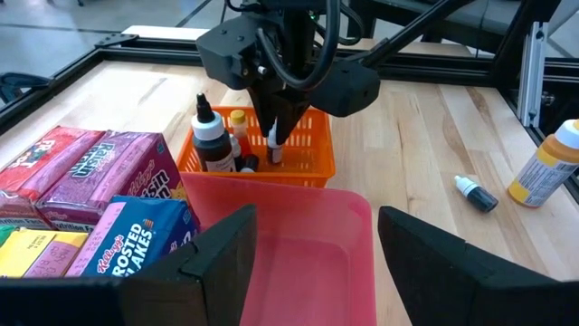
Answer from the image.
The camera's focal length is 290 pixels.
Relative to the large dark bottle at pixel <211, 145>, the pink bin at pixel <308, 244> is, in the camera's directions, 89 mm to the right, 93 mm down and 17 mm forward.
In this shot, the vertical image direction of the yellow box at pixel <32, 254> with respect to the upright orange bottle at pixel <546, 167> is down.
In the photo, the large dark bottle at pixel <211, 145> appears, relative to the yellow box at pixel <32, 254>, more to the right.
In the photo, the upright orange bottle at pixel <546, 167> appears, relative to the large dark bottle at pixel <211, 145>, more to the right.
